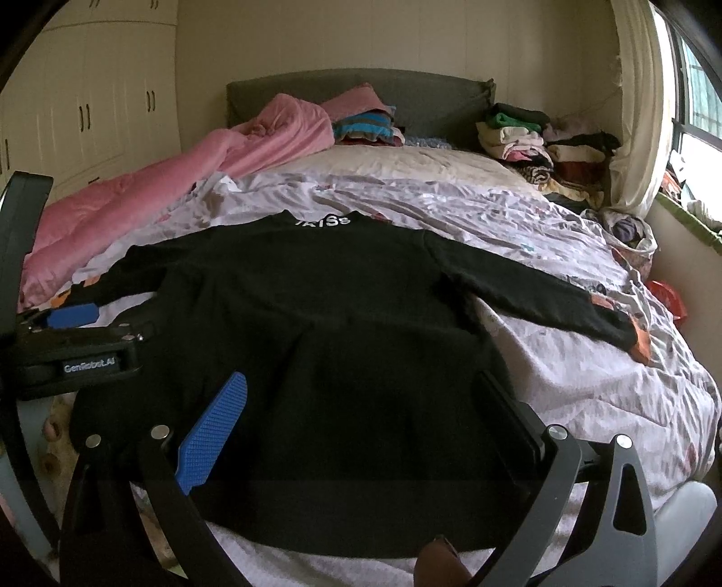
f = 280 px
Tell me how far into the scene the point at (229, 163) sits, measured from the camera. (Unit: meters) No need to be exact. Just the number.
0.85

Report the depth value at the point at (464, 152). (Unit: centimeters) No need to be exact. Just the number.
153

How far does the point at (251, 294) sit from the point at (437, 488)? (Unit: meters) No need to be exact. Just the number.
0.27

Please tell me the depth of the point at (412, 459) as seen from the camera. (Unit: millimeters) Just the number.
162

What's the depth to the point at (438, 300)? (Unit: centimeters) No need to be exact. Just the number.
30

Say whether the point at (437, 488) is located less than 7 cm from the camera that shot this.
No.

